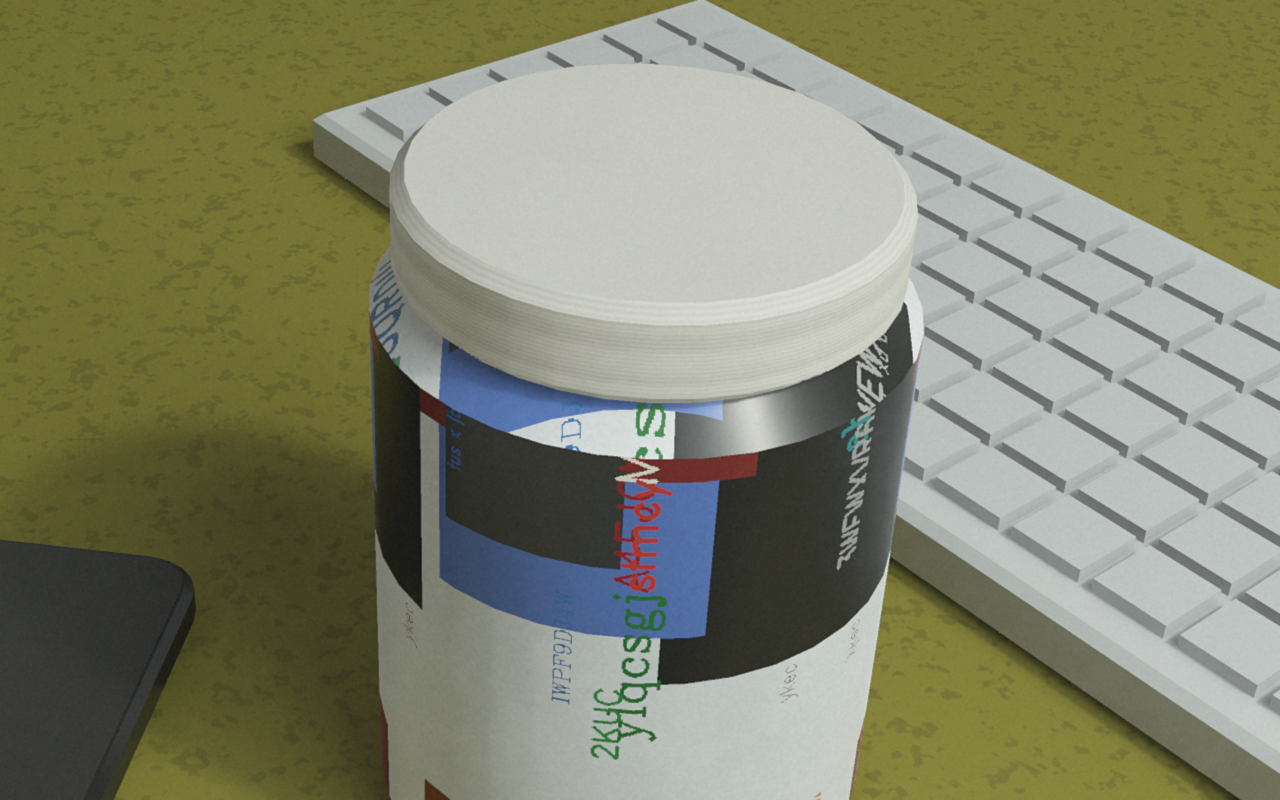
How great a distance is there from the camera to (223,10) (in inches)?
23.06

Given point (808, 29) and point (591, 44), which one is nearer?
point (591, 44)

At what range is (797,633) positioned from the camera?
11.17 inches

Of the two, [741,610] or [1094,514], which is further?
[1094,514]

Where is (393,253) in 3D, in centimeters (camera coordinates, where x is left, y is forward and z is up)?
(3.3, 27.6, 2.0)

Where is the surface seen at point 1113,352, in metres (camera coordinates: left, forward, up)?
(-0.099, 0.426, 0.010)

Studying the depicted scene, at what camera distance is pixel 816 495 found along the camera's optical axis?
27.0 cm

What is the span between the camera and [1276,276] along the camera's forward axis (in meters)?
0.490

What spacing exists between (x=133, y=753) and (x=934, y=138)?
0.858 feet

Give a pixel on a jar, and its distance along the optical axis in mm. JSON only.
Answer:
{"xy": [637, 438], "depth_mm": 258}

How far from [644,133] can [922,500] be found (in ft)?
0.407

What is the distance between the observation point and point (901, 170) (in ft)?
0.933

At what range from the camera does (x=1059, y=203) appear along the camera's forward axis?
1.573 ft

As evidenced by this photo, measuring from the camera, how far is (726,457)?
10.21 inches

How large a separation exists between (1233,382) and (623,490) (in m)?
0.204

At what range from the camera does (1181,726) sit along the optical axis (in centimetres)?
34.6

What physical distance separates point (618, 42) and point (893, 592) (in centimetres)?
21.1

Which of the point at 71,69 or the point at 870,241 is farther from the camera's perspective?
the point at 71,69
